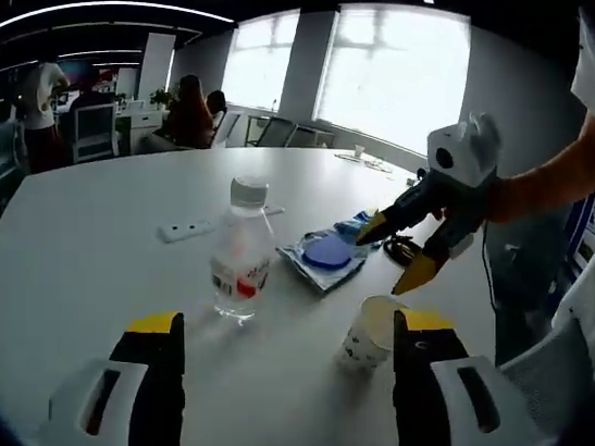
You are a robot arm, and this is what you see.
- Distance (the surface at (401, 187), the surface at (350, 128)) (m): 1.679
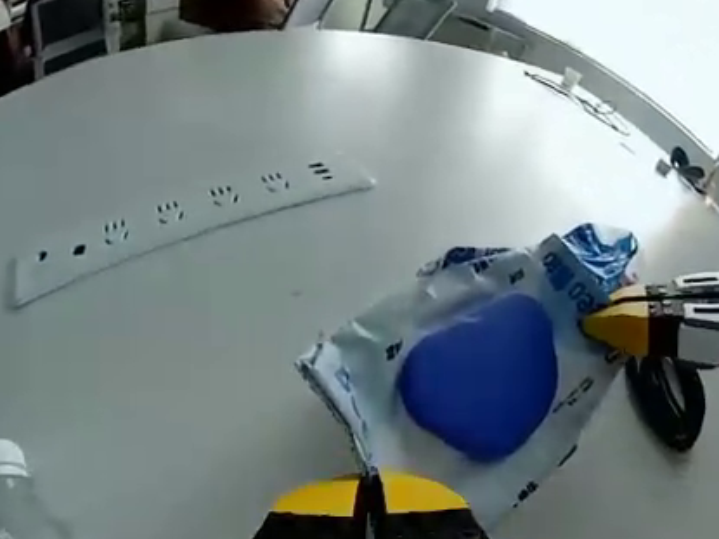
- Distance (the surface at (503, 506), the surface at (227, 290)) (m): 0.187
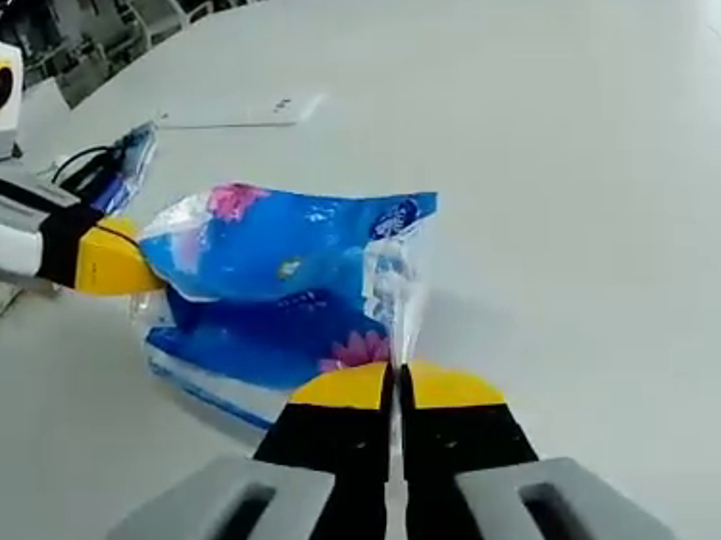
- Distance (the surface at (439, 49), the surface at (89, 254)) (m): 0.393
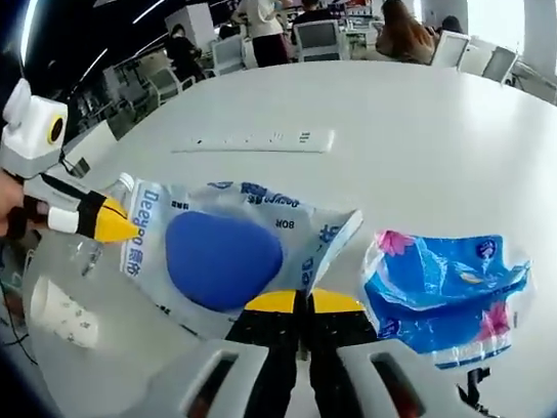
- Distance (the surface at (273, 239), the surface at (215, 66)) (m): 2.865
